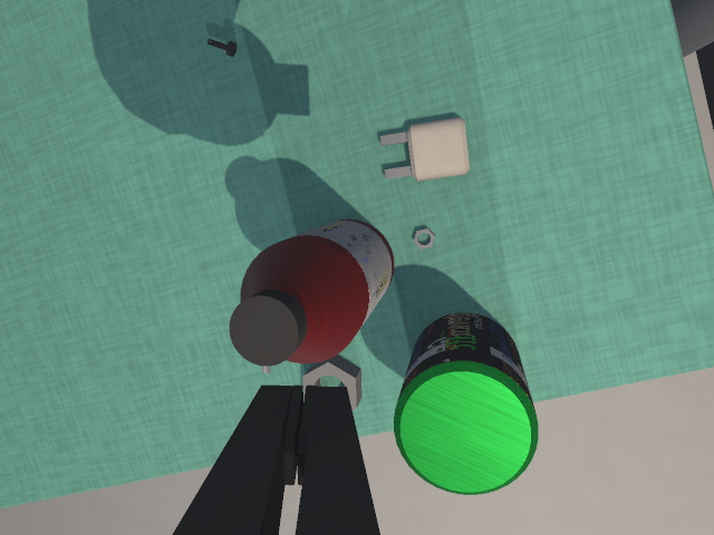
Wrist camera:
Please compute the straight-line distance between the can near x=465, y=407 and the bolt near x=228, y=47. (in m)
0.279m
Find the distance between the spot at x=45, y=310 and the camera. (in m)
0.451m
Tell me if the can near x=465, y=407 is beyond 0.5m from the camera. True or false?
False
Between the charger near x=432, y=149 and the bottle near x=311, y=293, how far is it in m?
0.152m
